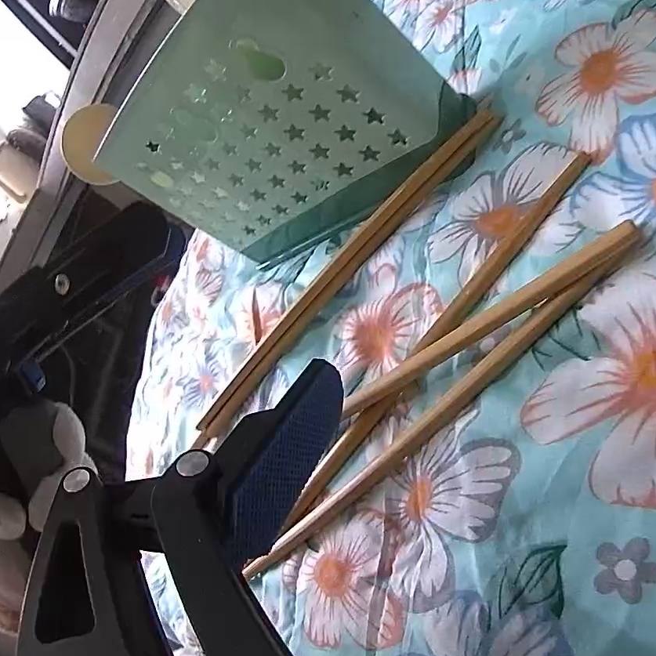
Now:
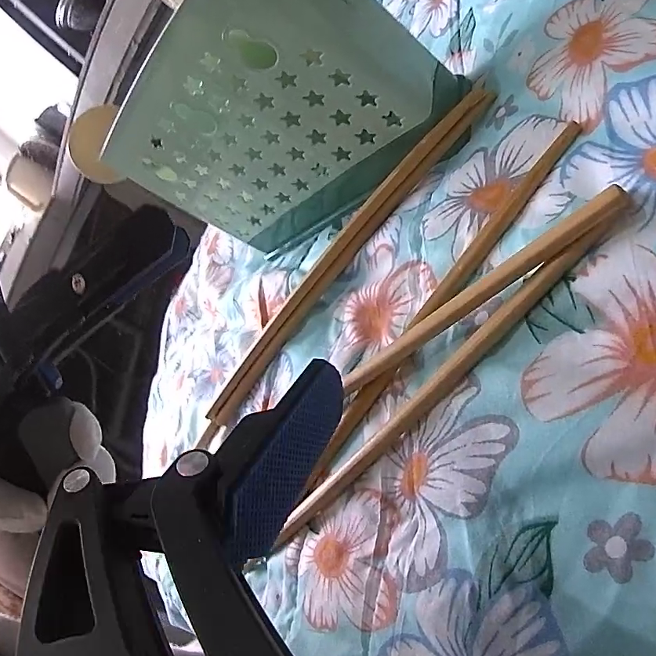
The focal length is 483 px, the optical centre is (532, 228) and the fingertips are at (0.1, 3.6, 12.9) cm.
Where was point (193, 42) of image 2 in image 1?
[199, 49]
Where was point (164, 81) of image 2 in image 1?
[165, 86]
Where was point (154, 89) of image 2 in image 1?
[155, 94]
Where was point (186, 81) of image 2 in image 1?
[188, 88]
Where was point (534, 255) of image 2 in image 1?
[545, 287]
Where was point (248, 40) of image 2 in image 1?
[256, 51]
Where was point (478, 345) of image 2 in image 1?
[485, 372]
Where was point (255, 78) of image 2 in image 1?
[260, 89]
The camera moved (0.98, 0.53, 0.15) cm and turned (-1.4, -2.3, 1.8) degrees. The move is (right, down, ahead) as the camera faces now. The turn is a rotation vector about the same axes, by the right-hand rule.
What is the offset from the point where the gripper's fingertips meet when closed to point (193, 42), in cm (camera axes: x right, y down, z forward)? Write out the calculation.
In image 1: (199, 49)
Lens distortion: too large to triangulate
Depth by eye ≈ 15.3 cm
Right of the camera ≈ -14.1 cm
Down from the camera ≈ -7.7 cm
Offset = (right, down, depth) - fingertips = (-14.1, -7.7, 15.3) - (0.1, 3.6, 12.9) = (-14.2, -11.3, 2.4) cm
Between the fingers? no
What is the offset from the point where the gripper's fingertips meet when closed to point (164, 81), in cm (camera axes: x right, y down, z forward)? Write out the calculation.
In image 1: (165, 86)
Lens distortion: too large to triangulate
Depth by eye ≈ 16.5 cm
Right of the camera ≈ -16.8 cm
Down from the camera ≈ -6.7 cm
Offset = (right, down, depth) - fingertips = (-16.8, -6.7, 16.5) - (0.1, 3.6, 12.9) = (-16.9, -10.3, 3.6) cm
Between the fingers? no
